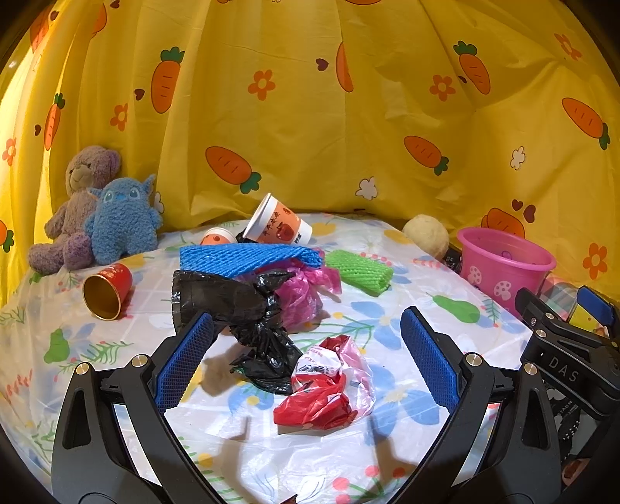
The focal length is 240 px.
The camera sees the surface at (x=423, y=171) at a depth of 637 millimetres.
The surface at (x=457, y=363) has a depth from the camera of 62 millimetres.
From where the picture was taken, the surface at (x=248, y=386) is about 194 millimetres away.
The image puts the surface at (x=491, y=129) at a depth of 478 millimetres.
